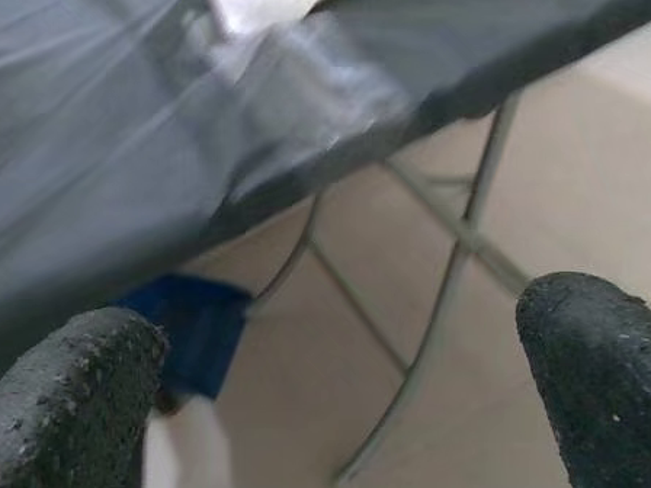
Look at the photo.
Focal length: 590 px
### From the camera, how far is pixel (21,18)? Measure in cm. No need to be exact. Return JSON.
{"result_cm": 49}

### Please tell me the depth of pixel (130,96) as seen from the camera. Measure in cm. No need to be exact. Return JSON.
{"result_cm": 31}

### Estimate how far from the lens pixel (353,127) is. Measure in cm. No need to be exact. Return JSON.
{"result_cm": 23}

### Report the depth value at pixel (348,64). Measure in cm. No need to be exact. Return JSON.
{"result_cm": 27}

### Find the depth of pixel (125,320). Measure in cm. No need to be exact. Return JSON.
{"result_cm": 9}

